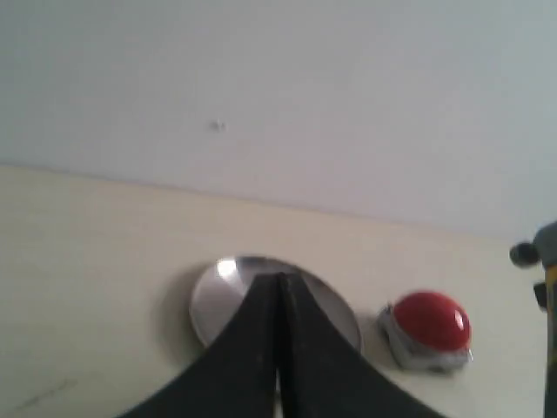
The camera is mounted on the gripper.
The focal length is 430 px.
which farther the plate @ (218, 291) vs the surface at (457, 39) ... surface at (457, 39)
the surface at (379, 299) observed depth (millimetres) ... 591
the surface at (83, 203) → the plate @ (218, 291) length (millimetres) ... 231
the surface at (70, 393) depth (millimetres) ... 343
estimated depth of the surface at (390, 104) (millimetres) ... 672
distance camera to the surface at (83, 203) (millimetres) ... 574
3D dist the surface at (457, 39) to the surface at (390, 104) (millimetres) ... 128
